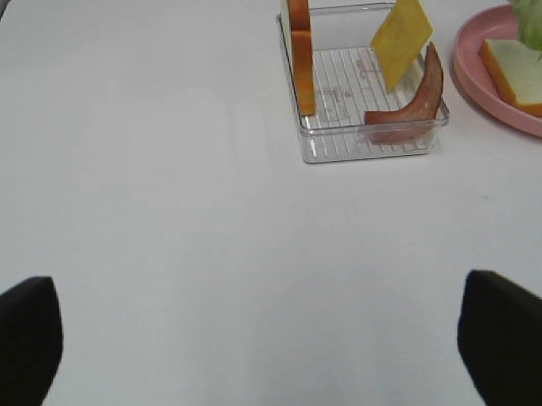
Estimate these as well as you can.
pixel 319,175 vs pixel 88,373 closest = Pixel 88,373.
3D dist pixel 319,175 to pixel 251,252 = 10.3 centimeters.
depth to pixel 251,252 = 41.7 centimeters.
pixel 493,286 depth value = 11.0 centimeters.
nearest pick (pixel 16,266, pixel 169,124) = Pixel 16,266.
distance camera to pixel 451,99 = 53.0 centimeters.
distance from pixel 88,373 to pixel 16,266 = 11.5 centimeters.
